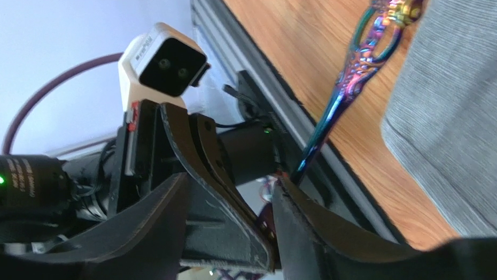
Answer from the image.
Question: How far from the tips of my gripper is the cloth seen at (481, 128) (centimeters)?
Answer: Roughly 9.7 cm.

